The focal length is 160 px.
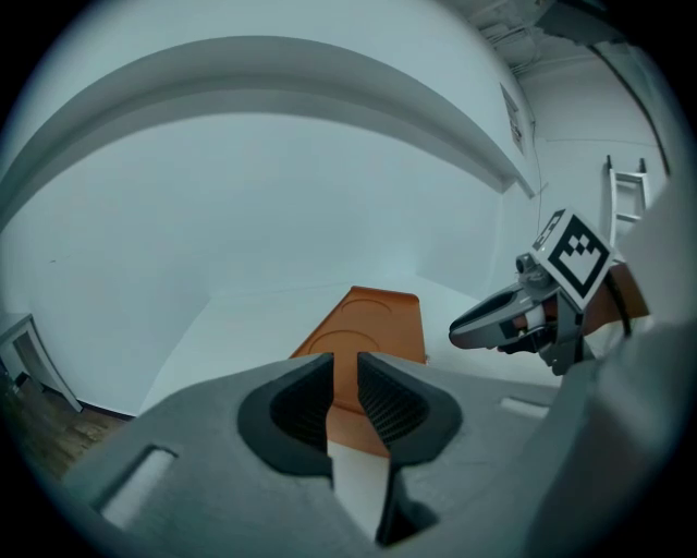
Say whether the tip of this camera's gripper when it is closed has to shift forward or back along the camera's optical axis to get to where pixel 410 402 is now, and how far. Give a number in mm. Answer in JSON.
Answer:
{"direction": "back", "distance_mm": 51}

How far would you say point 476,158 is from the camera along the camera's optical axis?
2.206ft

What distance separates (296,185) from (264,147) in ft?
0.467

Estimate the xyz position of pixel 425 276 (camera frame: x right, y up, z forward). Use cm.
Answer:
(36.1, 0.7, 72.7)

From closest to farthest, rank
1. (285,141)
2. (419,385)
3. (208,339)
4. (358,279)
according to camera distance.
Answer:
(419,385), (208,339), (285,141), (358,279)

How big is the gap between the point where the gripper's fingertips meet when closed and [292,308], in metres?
0.333

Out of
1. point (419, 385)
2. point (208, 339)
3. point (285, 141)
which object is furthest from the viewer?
point (285, 141)

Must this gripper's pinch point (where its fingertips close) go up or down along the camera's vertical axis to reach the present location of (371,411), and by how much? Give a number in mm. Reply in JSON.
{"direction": "down", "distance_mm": 28}

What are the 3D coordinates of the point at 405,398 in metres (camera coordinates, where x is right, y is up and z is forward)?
(0.026, -0.054, 0.061)

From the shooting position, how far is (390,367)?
78mm

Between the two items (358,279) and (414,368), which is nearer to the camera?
(414,368)

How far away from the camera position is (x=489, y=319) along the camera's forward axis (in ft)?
0.447

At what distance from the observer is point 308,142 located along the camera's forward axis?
0.385 m

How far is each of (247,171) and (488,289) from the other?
164.4 centimetres

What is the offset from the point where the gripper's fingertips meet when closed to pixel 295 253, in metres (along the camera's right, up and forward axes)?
(-0.164, 0.126, 0.364)

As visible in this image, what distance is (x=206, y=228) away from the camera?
34.9 centimetres

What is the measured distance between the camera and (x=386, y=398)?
2.87 inches

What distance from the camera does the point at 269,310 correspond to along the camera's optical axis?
390 mm

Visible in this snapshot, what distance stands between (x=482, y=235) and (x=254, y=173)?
4.022 feet

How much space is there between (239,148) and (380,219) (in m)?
0.484

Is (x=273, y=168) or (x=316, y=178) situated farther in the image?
(x=316, y=178)

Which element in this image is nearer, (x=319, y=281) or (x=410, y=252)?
(x=319, y=281)

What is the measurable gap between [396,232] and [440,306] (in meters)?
0.310

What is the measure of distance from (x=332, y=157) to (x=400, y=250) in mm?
407

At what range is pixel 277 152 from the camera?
363 mm

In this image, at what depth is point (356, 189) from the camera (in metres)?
0.485

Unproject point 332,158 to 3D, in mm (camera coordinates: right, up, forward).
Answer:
(-46, 356, 426)
